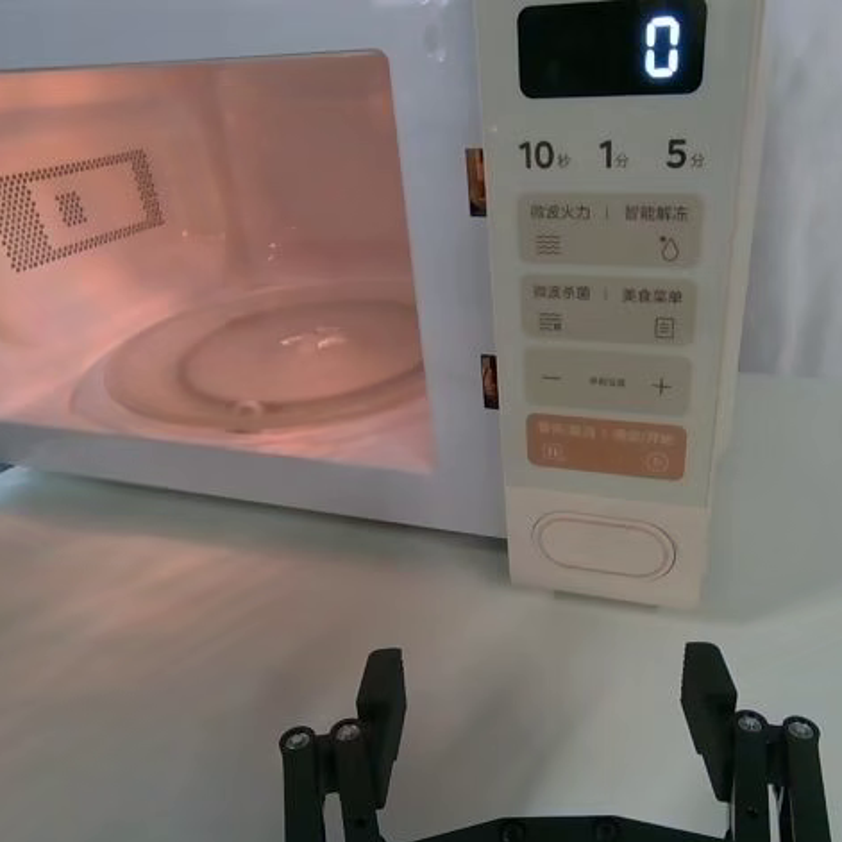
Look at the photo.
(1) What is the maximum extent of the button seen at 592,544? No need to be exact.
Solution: 6cm
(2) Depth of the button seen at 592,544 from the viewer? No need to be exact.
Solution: 28cm
